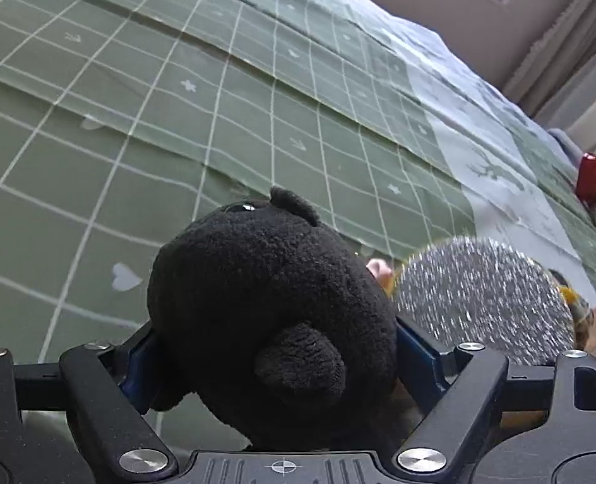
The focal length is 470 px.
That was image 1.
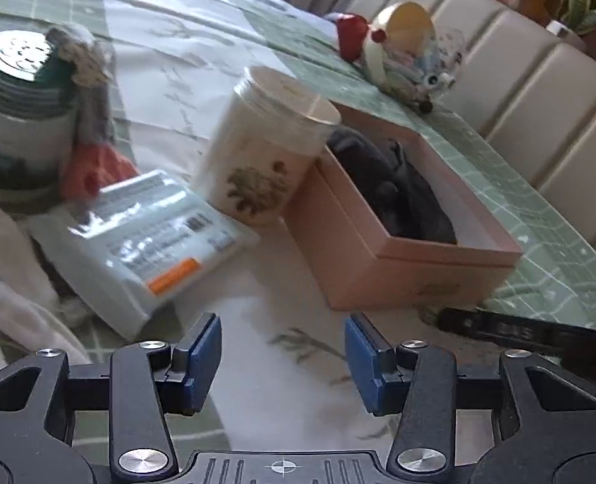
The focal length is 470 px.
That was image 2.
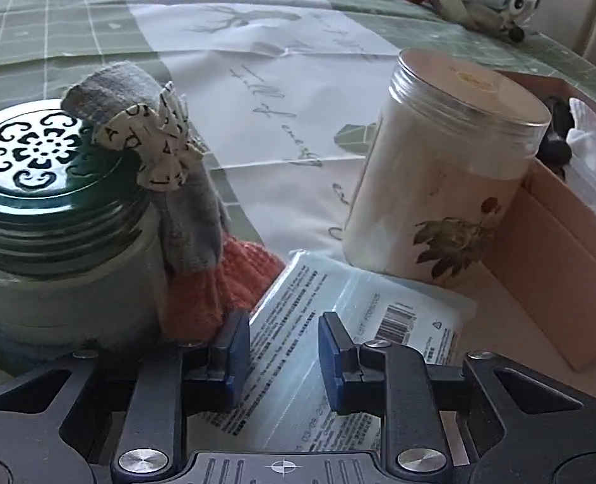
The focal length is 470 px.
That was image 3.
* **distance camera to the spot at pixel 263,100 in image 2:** 29.2 cm
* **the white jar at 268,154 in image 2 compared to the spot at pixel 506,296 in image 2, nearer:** the white jar at 268,154 in image 2
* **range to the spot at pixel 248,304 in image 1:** 10.5 cm
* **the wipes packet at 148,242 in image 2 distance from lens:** 25.5 cm
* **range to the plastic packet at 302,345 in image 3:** 17.1 cm
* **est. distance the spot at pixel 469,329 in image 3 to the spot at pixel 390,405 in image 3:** 15.1 cm
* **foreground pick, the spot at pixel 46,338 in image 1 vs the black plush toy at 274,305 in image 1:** the black plush toy at 274,305 in image 1
